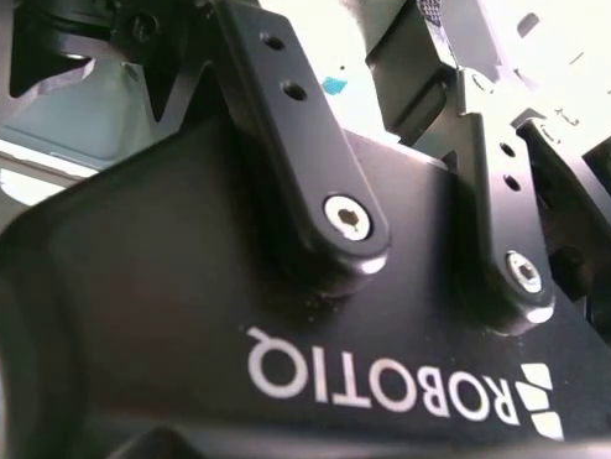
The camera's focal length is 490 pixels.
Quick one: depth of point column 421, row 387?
roughly 2.8 in
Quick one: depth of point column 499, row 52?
roughly 11.1 in
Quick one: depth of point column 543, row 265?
roughly 3.6 in
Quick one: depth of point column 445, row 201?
roughly 4.0 in
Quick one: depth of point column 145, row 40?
roughly 4.8 in
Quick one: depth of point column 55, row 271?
roughly 2.4 in
